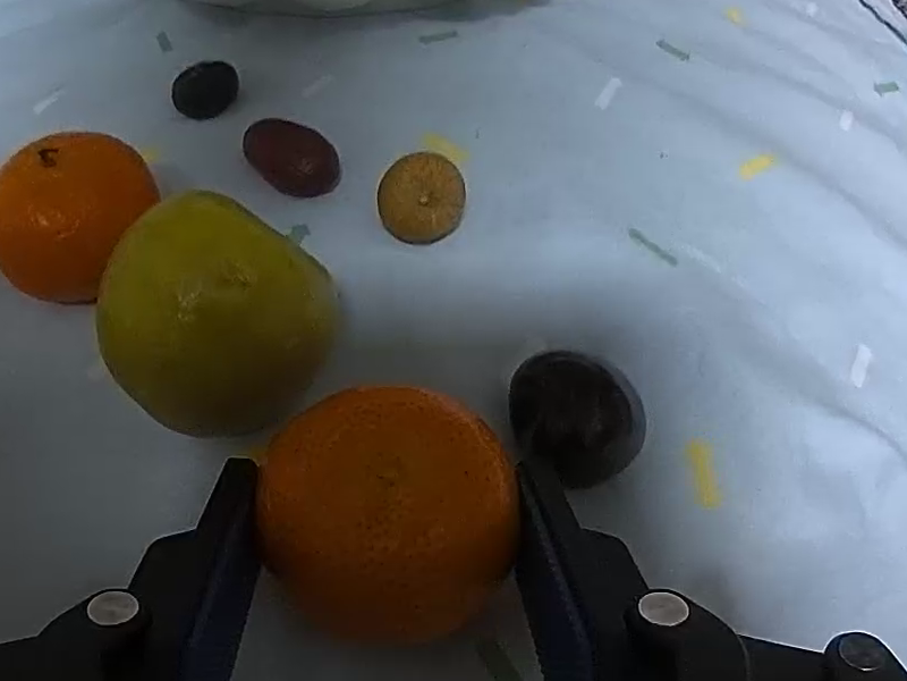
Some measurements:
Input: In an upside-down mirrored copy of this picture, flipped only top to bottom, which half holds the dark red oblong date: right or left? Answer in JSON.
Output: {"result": "left"}
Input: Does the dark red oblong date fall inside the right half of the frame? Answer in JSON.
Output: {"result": "no"}
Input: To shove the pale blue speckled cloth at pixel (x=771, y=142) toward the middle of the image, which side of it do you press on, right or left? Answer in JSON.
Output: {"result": "right"}
